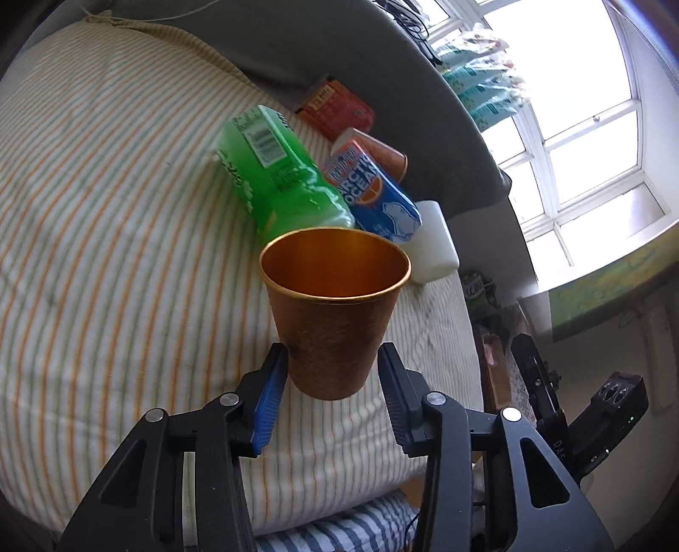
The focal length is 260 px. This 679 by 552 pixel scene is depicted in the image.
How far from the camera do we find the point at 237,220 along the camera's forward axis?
0.183 metres

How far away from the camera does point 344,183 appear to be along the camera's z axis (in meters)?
0.246

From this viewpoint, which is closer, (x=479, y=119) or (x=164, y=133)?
(x=164, y=133)

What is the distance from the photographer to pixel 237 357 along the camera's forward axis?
14.5cm

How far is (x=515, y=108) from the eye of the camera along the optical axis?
426 millimetres

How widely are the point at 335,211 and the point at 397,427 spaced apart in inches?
4.93

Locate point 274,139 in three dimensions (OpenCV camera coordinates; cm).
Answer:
(-4.0, -9.6, 15.4)

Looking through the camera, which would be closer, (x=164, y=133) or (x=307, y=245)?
(x=307, y=245)

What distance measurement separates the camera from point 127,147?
5.02 inches

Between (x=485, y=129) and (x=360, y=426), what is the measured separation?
0.692m

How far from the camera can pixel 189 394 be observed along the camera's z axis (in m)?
0.115

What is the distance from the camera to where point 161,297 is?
124 mm

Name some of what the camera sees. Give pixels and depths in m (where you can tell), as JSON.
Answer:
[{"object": "striped cushion", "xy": [105, 254]}, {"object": "copper-coloured cup", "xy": [334, 314], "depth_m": 0.089}, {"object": "green bottle", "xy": [275, 178], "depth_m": 0.154}]

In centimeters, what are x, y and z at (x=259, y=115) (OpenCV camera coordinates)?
(-5.3, -11.9, 15.3)

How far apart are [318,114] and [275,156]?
0.646 ft

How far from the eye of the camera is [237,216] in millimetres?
183

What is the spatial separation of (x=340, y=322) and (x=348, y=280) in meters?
0.053

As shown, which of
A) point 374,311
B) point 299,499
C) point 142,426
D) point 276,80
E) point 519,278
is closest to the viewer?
point 142,426
